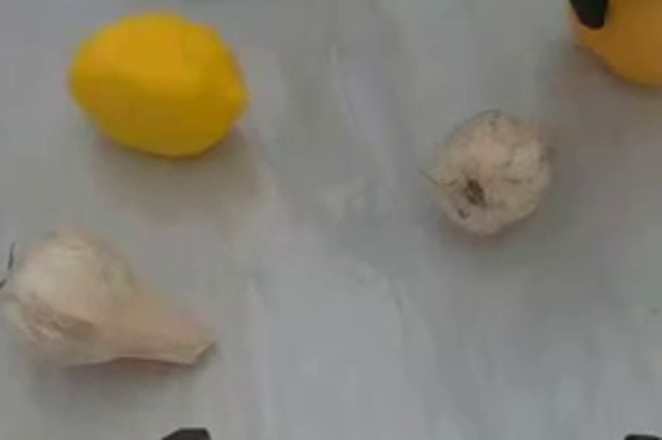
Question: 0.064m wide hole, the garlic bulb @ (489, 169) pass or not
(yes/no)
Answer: yes

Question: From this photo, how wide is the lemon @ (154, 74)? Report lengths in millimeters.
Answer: Side to side, the width of the lemon @ (154, 74) is about 56mm.

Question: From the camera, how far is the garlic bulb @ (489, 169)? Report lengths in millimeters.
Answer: The estimated depth of the garlic bulb @ (489, 169) from the camera is 273mm.

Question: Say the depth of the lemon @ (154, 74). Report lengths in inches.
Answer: The z-distance from the camera to the lemon @ (154, 74) is 11.4in.

